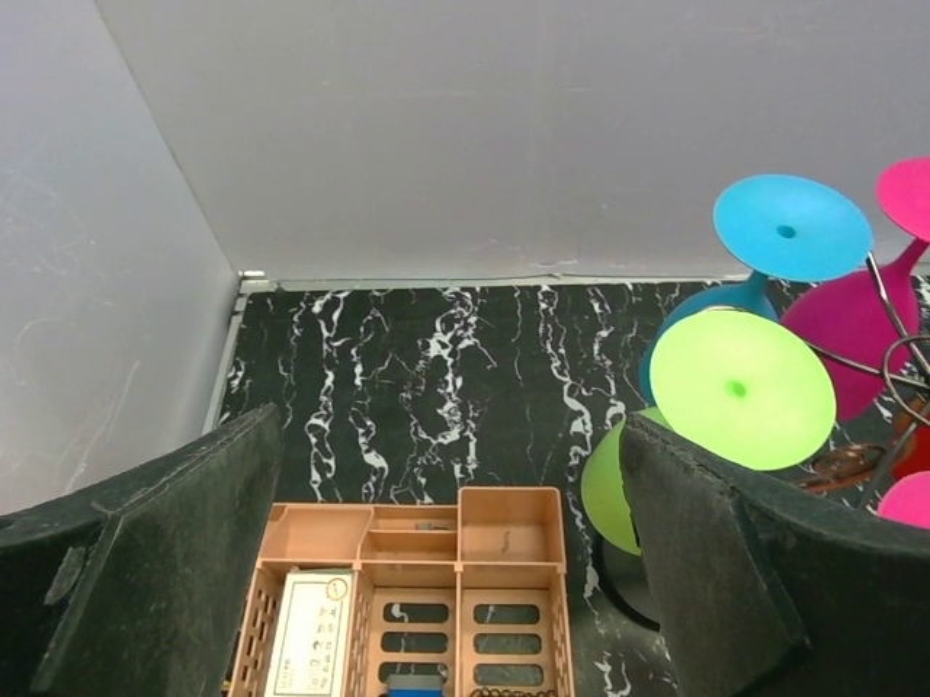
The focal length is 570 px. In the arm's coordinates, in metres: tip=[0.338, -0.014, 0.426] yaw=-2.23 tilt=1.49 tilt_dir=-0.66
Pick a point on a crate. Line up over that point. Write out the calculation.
Crate: pixel (483, 639)
Going straight down, the gripper lands at: (456, 638)
Gap right in the picture ≈ 0.023 m
Gap up in the picture ≈ 0.011 m
Picture right, in the arm's axes = (cos(yaw), sin(yaw)) = (cos(-2.23), sin(-2.23)) = (-0.612, -0.790)
Picture up, in the arm's axes = (-sin(yaw), cos(yaw)) = (0.790, -0.612)
Move = gap right * picture right + gap up * picture up = 0.023 * (-0.612, -0.790) + 0.011 * (0.790, -0.612) = (-0.005, -0.025) m
Goal = tip + move = (0.338, -0.014) + (-0.005, -0.025) = (0.333, -0.039) m
Length of the move = sqrt((-0.005)^2 + (-0.025)^2) = 0.025 m
Lined up to begin with (within 0.02 m)? 0.025 >= 0.02, so no
